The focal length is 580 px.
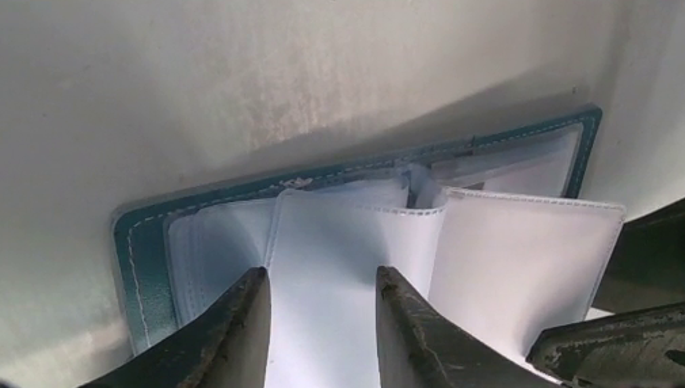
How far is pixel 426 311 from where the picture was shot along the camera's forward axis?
11.1 centimetres

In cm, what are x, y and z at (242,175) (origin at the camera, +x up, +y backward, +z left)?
(0.4, -14.0, 2.4)

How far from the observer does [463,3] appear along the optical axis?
0.154 meters

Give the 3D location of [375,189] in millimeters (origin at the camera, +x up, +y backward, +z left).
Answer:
(1, -156, -9)

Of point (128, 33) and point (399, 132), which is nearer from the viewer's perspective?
point (128, 33)

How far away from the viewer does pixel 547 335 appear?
0.180 meters

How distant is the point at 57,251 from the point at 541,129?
14.7 cm

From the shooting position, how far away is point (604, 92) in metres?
0.203

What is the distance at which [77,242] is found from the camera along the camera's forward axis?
12.5 cm

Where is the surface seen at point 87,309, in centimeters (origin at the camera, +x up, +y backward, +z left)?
(-2.7, -13.3, 5.9)

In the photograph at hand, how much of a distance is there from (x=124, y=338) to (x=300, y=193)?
57mm

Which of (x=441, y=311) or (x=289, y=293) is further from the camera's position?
(x=441, y=311)

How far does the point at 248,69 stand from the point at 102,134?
0.112 ft

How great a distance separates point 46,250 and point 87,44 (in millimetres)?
45

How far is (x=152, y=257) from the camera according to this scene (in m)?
0.134

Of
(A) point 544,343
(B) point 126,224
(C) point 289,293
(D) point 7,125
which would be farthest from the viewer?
(A) point 544,343

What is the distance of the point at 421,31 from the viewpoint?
0.150 m

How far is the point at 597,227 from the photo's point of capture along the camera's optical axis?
0.644 feet

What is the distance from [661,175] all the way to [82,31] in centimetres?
23.4

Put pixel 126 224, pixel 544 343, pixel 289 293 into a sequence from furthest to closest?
1. pixel 544 343
2. pixel 289 293
3. pixel 126 224

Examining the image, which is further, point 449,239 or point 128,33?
point 449,239

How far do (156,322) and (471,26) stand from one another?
4.44 inches

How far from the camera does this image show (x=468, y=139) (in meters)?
0.176
